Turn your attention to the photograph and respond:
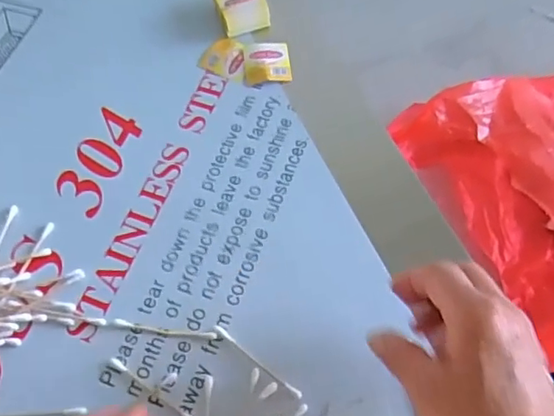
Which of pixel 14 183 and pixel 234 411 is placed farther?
pixel 14 183

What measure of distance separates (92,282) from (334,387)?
187 millimetres

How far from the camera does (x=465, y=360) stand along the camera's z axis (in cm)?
27.2

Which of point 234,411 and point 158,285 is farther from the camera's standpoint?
point 158,285

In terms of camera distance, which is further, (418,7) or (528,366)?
(418,7)

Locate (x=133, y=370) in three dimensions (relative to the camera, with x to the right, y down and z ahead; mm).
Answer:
(-96, 109, 384)

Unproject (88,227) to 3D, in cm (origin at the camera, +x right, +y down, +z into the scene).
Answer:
(-14.4, 1.5, 43.6)

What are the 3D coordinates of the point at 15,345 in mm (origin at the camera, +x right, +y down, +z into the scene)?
(-180, 94, 394)

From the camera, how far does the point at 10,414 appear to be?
1.234 ft

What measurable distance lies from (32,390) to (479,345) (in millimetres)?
287

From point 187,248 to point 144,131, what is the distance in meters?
0.12

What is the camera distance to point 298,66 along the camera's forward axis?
1.06m

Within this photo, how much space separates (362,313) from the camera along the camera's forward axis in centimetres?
38.9

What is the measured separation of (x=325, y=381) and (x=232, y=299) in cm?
8.5

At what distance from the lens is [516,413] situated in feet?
0.84

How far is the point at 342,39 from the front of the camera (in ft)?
3.51

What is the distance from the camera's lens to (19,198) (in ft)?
1.50

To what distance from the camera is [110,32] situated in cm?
52.5

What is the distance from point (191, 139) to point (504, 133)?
534 mm

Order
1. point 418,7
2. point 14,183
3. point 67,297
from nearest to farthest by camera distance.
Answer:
point 67,297
point 14,183
point 418,7

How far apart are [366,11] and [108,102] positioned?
74.4 centimetres

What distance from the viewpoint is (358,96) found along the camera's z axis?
1061 mm

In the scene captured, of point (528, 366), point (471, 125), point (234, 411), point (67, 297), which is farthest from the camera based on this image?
point (471, 125)
